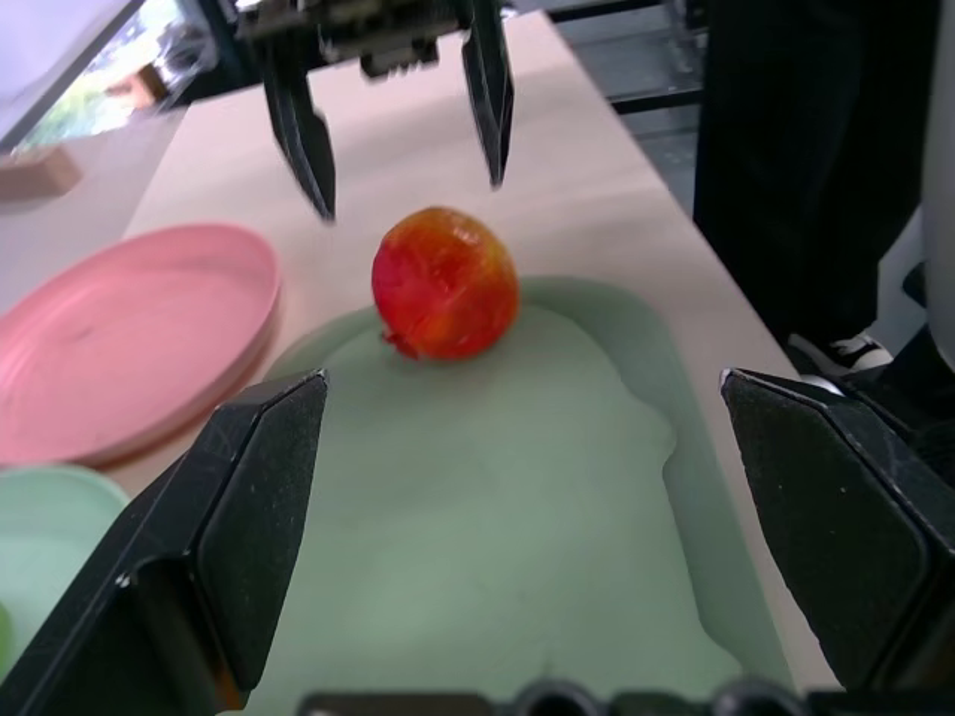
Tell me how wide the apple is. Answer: Somewhere near 2.6 inches.
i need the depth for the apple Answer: 9.7 inches or so.
